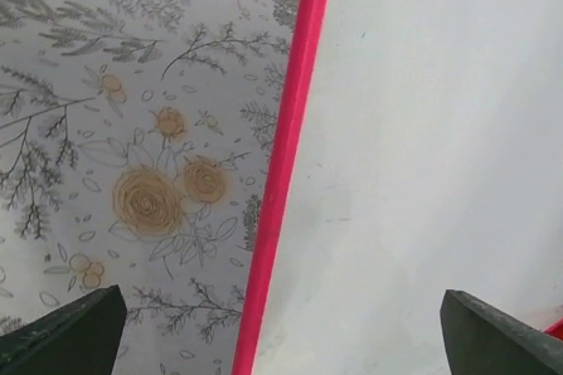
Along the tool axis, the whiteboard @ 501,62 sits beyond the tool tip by 10.5 centimetres.
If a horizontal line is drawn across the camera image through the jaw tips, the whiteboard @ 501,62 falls above it.
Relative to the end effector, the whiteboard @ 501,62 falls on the right.
